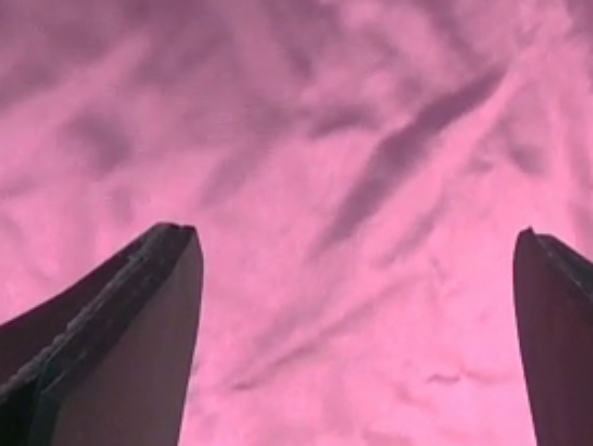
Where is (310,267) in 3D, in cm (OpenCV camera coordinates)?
(0.5, 1.3, 25.5)

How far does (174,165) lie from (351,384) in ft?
0.322

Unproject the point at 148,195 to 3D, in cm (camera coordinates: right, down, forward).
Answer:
(-3.8, -0.7, 22.6)

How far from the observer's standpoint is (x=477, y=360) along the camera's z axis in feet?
0.973

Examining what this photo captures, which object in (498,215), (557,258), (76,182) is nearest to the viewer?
(557,258)

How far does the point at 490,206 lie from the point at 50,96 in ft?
0.460

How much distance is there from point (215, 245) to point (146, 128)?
4.0 cm

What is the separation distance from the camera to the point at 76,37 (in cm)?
20.4

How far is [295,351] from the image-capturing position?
0.867 feet

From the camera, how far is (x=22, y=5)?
0.197 meters

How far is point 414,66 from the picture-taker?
241 mm

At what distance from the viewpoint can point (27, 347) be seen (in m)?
0.098

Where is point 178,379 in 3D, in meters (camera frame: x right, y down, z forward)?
(-0.019, 0.025, 0.141)

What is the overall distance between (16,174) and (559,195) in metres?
0.172

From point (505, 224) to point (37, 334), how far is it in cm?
20.2

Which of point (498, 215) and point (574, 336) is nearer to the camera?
point (574, 336)

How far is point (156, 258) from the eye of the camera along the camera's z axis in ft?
0.437

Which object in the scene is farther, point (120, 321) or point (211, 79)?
point (211, 79)

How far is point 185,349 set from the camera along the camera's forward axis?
147 millimetres

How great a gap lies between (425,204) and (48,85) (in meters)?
0.117

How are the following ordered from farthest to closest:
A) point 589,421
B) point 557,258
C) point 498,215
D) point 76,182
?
1. point 498,215
2. point 76,182
3. point 557,258
4. point 589,421

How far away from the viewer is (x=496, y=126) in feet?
0.856

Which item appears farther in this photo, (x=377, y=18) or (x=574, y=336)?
(x=377, y=18)
